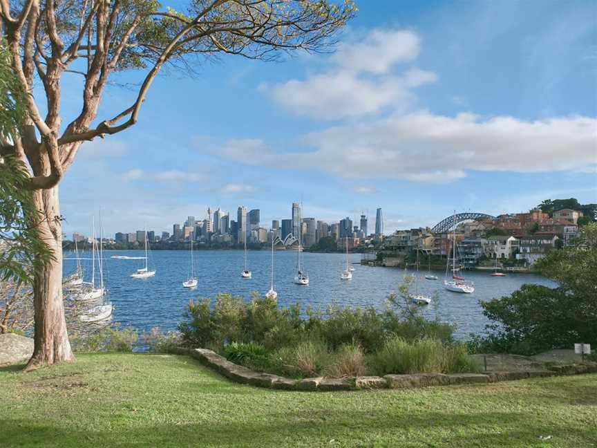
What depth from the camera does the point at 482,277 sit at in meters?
75.8

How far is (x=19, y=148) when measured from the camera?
7836 mm

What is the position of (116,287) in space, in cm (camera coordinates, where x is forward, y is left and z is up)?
(5659, 2259, -793)

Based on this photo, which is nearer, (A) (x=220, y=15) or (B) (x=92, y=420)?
(B) (x=92, y=420)

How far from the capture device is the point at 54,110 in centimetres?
847

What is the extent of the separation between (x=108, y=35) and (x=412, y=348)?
8249 millimetres

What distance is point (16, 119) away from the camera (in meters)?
4.29

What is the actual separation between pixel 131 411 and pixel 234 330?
20.0 feet

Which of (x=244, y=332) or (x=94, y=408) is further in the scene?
(x=244, y=332)

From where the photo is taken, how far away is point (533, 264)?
38.2 ft

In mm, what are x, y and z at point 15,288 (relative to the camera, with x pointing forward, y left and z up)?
(13070, 8107, -1851)

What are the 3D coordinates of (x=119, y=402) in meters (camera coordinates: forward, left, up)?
(5.21, 2.05, -2.04)

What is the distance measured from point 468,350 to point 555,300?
7.84 feet

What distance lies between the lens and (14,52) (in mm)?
7078

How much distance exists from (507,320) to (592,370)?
12.3 ft

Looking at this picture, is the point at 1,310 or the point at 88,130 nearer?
the point at 88,130

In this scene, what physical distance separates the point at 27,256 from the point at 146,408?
2.03m

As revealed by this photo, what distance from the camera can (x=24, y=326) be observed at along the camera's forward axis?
13672mm

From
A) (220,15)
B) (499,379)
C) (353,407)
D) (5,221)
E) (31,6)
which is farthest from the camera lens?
(220,15)

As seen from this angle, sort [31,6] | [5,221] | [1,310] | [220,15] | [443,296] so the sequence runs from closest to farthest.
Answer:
[5,221] → [31,6] → [220,15] → [1,310] → [443,296]

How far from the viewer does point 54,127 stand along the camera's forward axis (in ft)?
27.5

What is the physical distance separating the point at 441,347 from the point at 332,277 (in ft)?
231

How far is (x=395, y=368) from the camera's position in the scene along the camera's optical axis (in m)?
6.89
